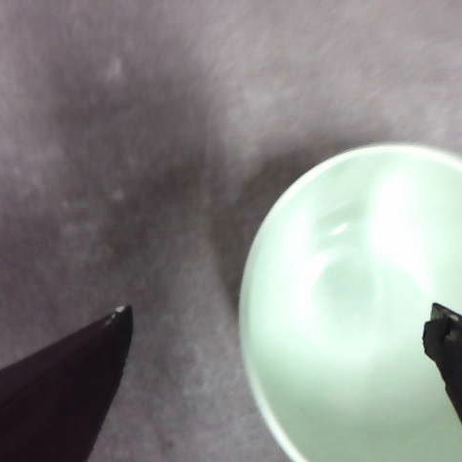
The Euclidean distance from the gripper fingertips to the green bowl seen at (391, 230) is 4.2 inches.
